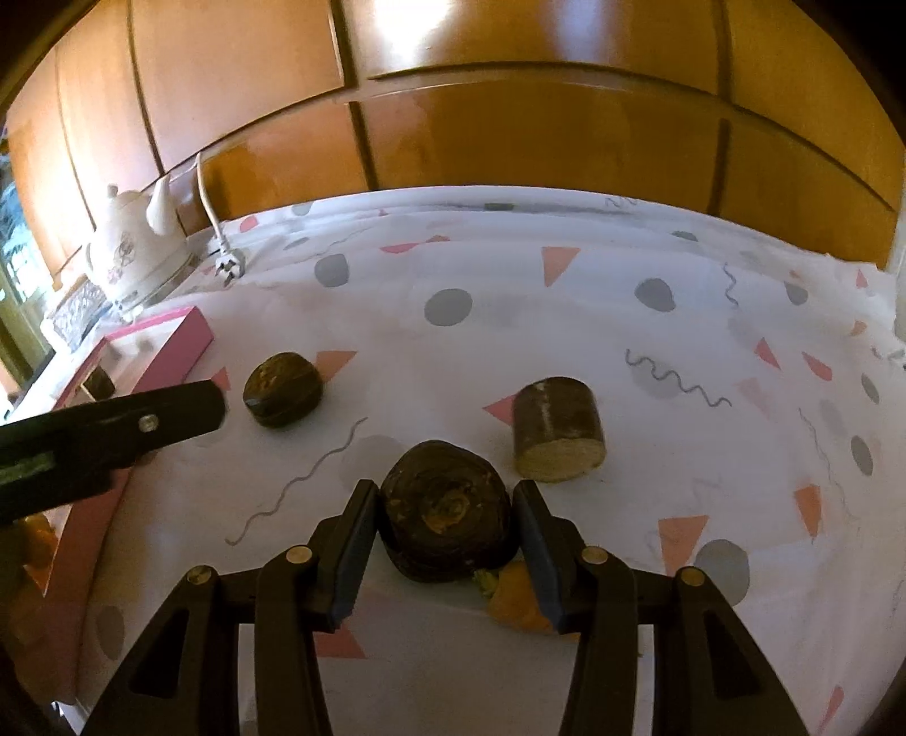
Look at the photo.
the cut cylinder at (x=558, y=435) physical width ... 32 millimeters
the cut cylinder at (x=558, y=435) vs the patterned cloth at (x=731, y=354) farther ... the patterned cloth
